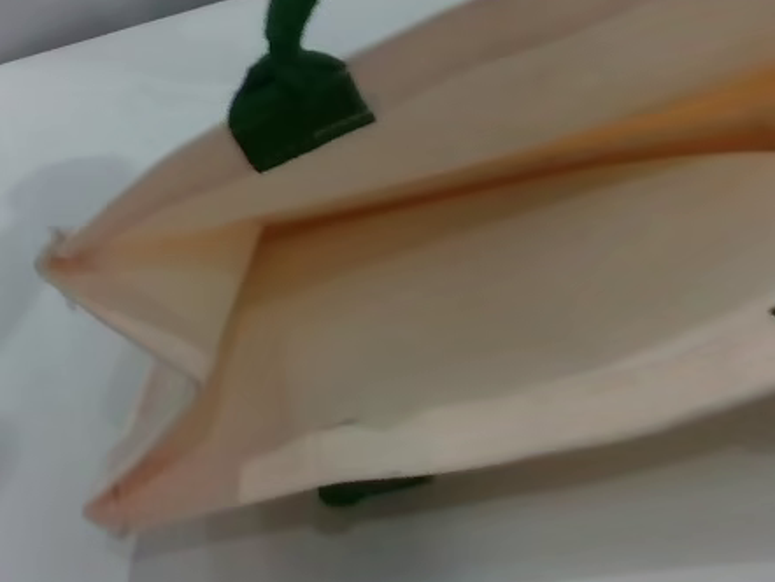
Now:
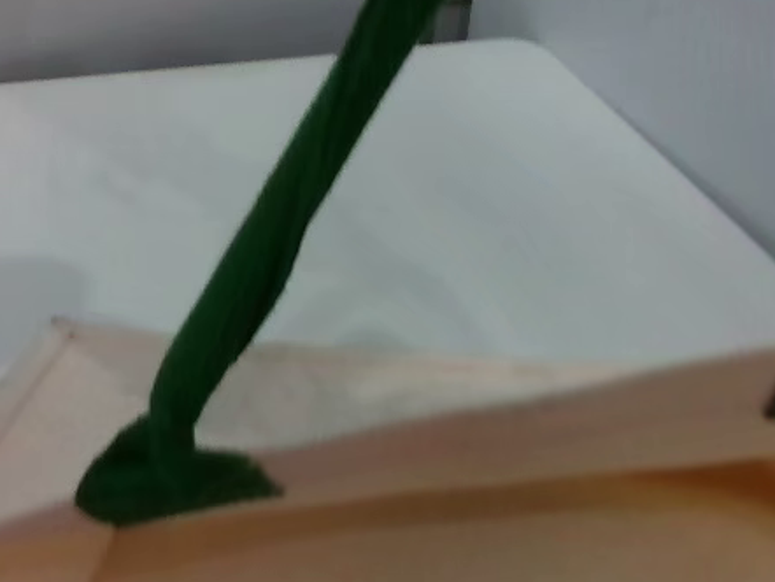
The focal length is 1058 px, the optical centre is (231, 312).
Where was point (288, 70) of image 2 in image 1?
out of view
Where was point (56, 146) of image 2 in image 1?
[117, 79]
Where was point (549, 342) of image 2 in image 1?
hidden
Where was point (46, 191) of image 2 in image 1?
[118, 110]
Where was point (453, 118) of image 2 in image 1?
out of view
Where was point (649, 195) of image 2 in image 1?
hidden
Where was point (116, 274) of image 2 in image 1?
hidden
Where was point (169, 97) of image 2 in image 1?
[204, 25]
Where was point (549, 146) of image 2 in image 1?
out of view
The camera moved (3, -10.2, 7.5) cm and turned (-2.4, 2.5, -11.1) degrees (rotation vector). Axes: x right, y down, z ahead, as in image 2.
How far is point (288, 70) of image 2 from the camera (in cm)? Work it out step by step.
Same point in image 1: out of view, so can't triangulate
Depth ≈ 70.3 cm
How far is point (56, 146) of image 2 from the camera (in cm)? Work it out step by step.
Same point in image 1: (117, 79)
Lens distortion: small
Without the rotation = (117, 79) rotated by (2.4, -2.5, 11.1) degrees = (121, 9)
Shift in y = 9 - 146 = -137 px
Pixels from centre = 9 - 312 = -303 px
Depth = (focal length · move down - pixels from centre · move ahead) / shift = (1058 · (-10.2) - (-303) · 7.5) / (-137) = (-10791.6 - (-2272.5)) / (-137) = -8519.1 / (-137) = 62.2 cm
